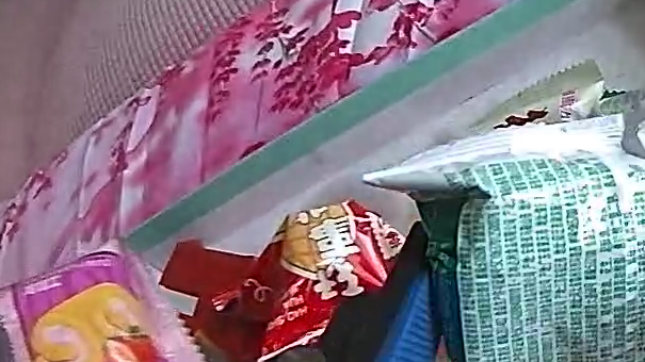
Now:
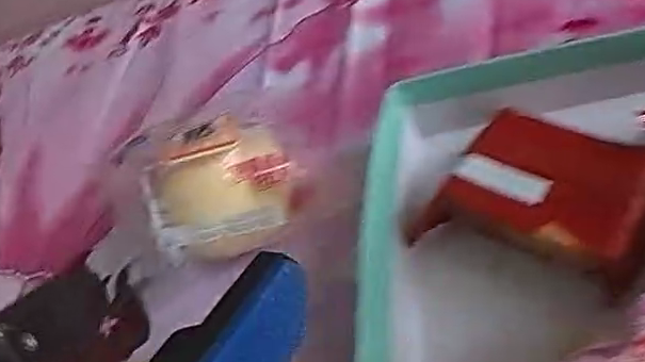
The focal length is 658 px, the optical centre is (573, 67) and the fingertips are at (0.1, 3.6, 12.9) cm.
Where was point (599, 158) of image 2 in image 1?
[226, 272]
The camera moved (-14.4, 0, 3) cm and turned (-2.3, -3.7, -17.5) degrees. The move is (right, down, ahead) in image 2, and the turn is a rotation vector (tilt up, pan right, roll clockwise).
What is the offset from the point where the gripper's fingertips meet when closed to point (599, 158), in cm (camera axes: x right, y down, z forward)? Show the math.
In image 1: (226, 272)
Lens distortion: too large to triangulate
Depth ≈ 20.0 cm
Right of the camera = (x - centre x) * depth / focal length = (599 - 573) * 20.0 / 658 = 0.8 cm
Down from the camera = (y - centre y) * depth / focal length = (158 - 67) * 20.0 / 658 = 2.8 cm
From the fingertips = (right, down, depth) - fingertips = (0.8, 2.8, 20.0) - (0.1, 3.6, 12.9) = (0.7, -0.8, 7.1) cm
Between the fingers? no
